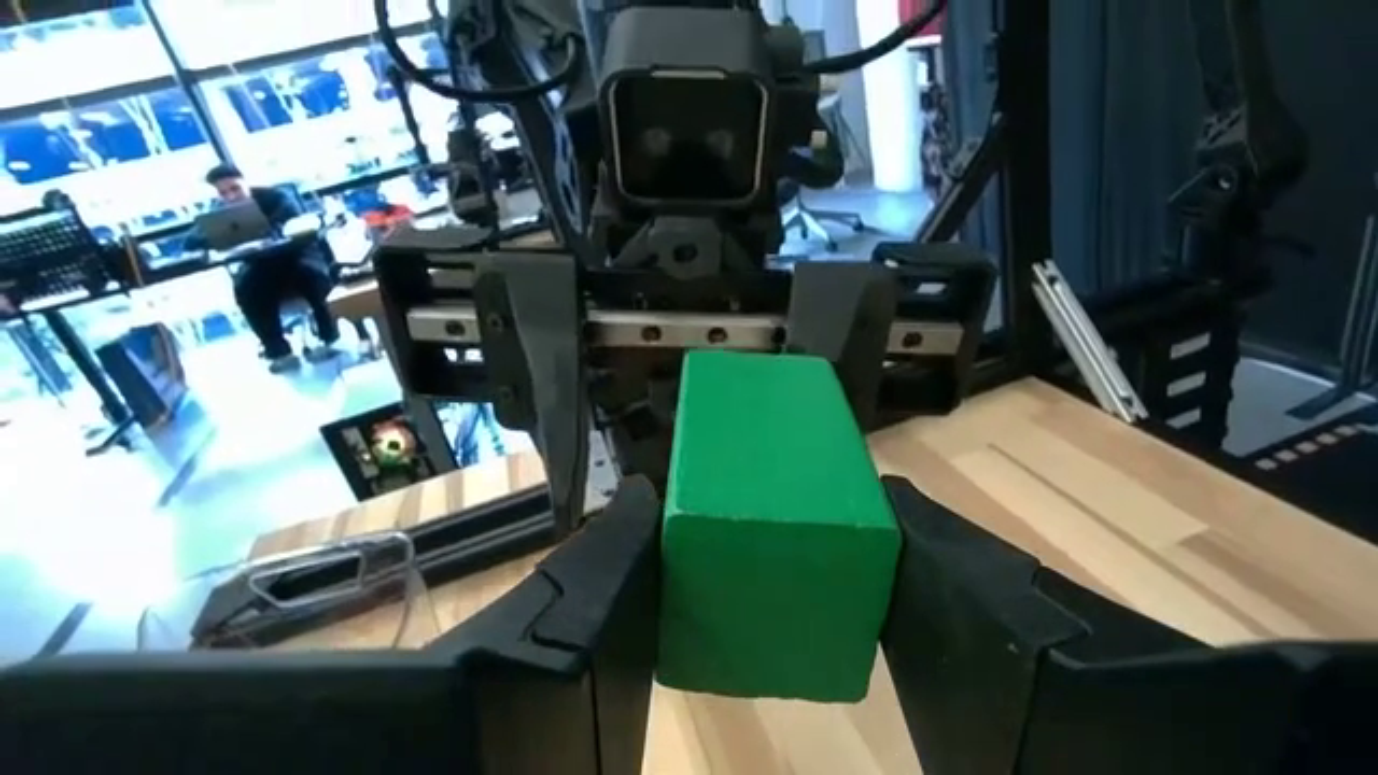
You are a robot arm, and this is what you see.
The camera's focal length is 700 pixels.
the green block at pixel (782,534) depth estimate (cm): 8.5
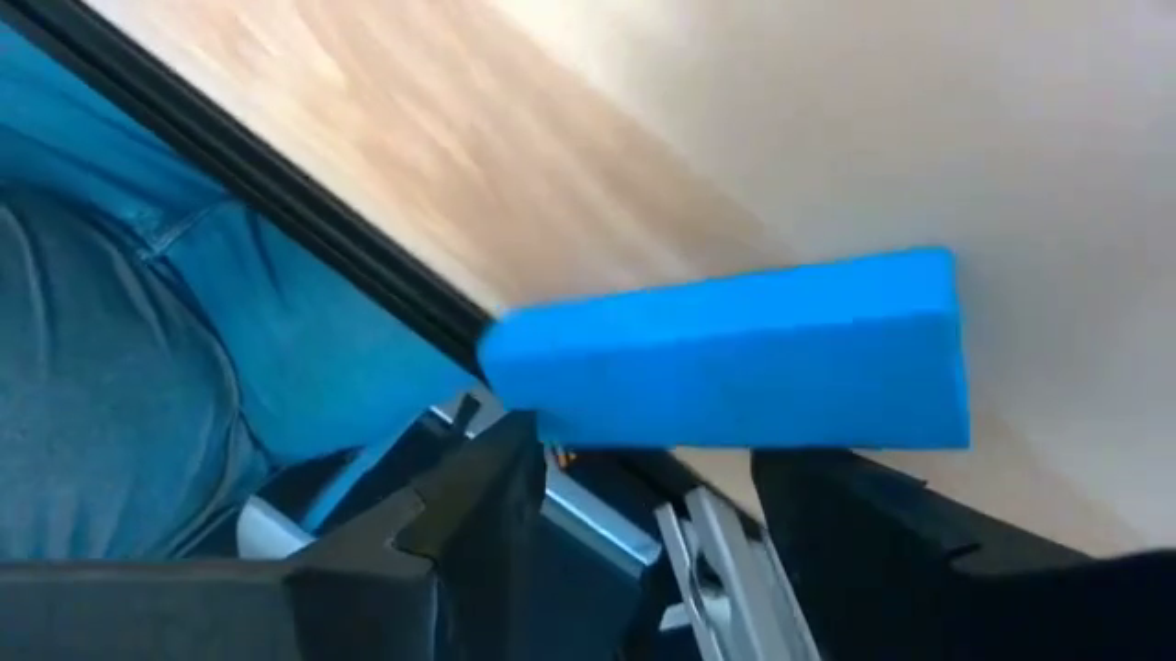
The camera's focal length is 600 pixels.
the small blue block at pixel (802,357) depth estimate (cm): 7.9
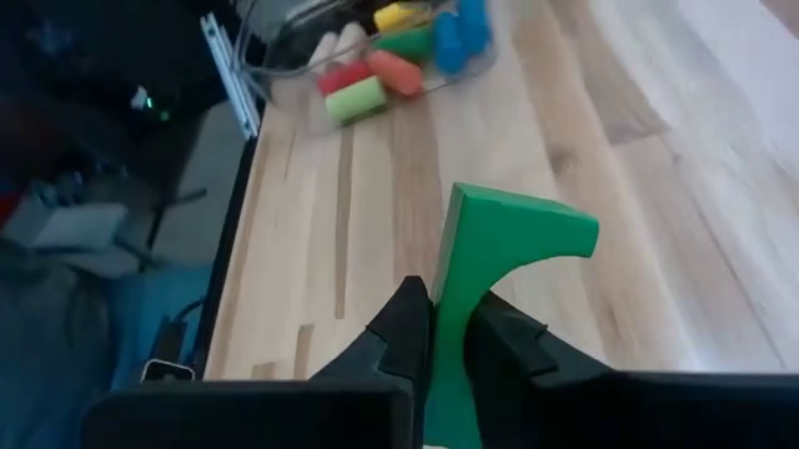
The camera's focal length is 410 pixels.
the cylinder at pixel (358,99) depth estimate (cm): 41.5
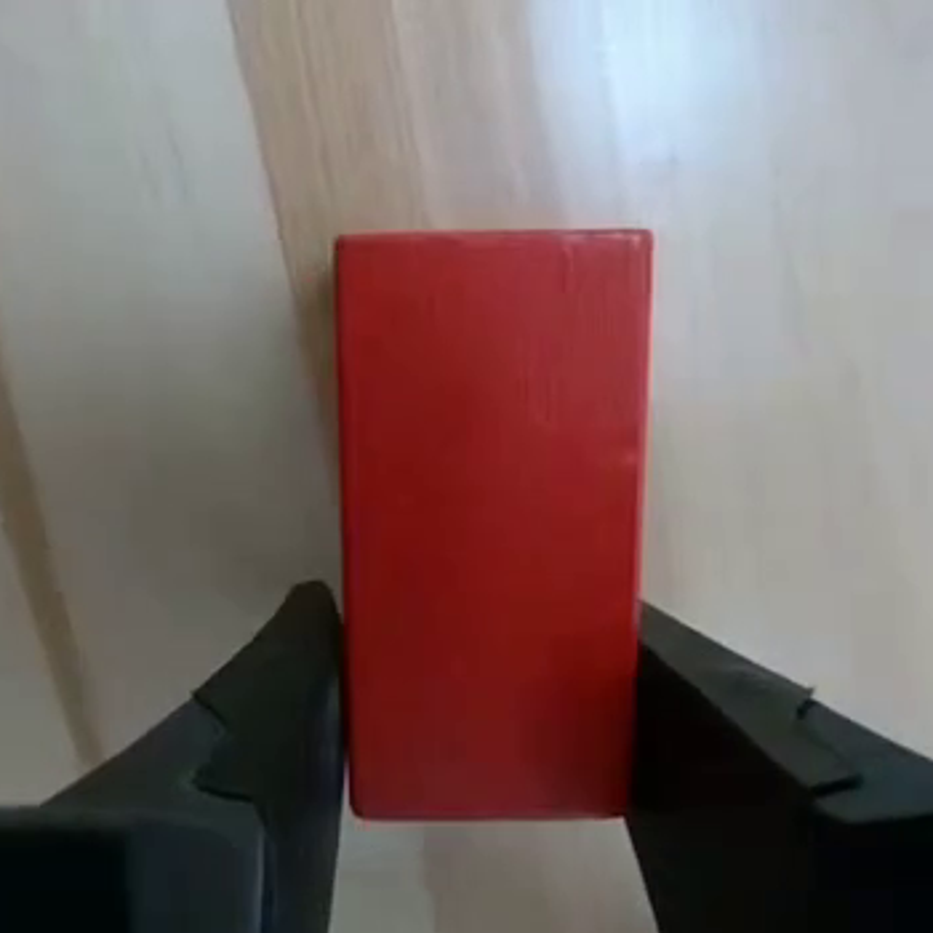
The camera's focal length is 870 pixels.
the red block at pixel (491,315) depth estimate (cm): 7.6
